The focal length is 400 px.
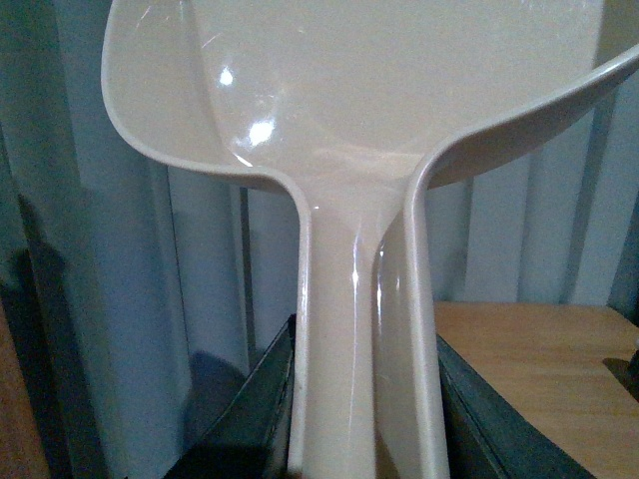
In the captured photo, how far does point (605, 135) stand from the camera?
60.8 cm

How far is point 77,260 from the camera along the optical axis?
64.2 cm

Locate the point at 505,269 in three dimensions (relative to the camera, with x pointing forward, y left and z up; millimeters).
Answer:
(689, -323, -44)

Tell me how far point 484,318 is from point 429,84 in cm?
57.4

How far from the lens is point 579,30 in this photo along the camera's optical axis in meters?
0.144

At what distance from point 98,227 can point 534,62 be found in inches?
25.25

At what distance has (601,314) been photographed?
2.179 ft

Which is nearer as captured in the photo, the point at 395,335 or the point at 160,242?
the point at 395,335

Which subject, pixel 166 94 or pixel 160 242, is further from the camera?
pixel 160 242

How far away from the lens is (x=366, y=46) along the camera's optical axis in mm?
173

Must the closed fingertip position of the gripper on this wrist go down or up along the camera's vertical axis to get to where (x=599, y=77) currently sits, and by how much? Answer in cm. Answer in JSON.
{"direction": "up", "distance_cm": 5.5}

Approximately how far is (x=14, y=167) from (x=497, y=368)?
75.1 cm

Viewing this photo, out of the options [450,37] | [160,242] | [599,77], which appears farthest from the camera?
[160,242]

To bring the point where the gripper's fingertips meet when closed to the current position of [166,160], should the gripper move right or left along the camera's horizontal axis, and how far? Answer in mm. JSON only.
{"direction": "left", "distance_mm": 52}

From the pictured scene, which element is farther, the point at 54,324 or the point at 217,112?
the point at 54,324

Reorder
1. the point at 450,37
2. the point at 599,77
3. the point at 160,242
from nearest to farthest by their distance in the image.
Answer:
the point at 599,77, the point at 450,37, the point at 160,242

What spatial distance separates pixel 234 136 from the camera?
0.187 meters

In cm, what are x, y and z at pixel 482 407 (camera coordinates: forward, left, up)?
(7.0, -2.9, -2.9)

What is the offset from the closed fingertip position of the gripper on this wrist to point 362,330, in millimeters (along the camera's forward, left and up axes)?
(-10, -1, 1)

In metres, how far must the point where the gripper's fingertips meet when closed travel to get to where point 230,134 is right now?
0.124

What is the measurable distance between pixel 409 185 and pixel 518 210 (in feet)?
2.123

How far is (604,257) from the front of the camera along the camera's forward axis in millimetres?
667

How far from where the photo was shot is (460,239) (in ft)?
2.249

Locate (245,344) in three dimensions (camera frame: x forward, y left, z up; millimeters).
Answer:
(725, 136, -183)

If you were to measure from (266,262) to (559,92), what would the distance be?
0.644 meters

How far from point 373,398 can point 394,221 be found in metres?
0.040

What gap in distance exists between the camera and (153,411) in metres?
0.731
